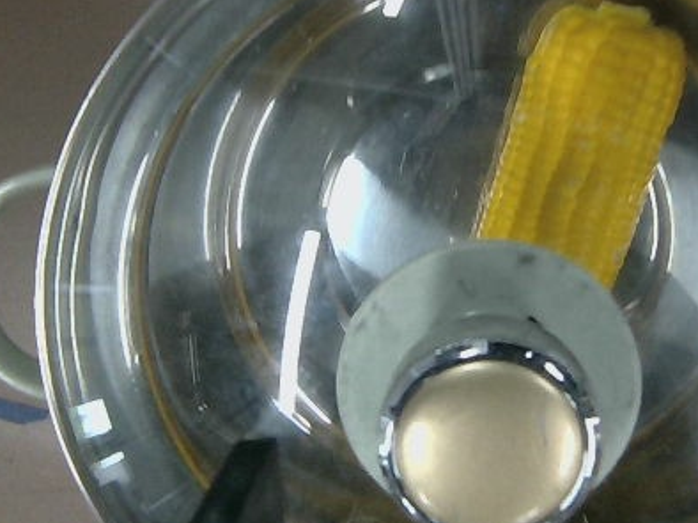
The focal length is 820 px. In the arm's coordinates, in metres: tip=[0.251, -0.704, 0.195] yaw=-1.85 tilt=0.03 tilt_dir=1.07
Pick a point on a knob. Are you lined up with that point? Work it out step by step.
Knob: pixel (488, 447)
Where the gripper would land: (524, 449)
Gap right in the image ~ -0.007 m
Gap up in the image ~ 0.001 m
Image right, in the arm's axes = (cos(yaw), sin(yaw)) = (cos(-1.85), sin(-1.85)) = (-0.276, -0.961)
Image up, in the arm's axes = (-sin(yaw), cos(yaw)) = (0.961, -0.276)
Move = gap right * image right + gap up * image up = -0.007 * (-0.276, -0.961) + 0.001 * (0.961, -0.276) = (0.003, 0.006) m
New position = tip + move = (0.251, -0.704) + (0.003, 0.006) = (0.254, -0.698) m
Length of the move = sqrt(0.003**2 + 0.006**2) = 0.007 m
Lined up (within 0.02 m)? 0.007 < 0.02, so yes
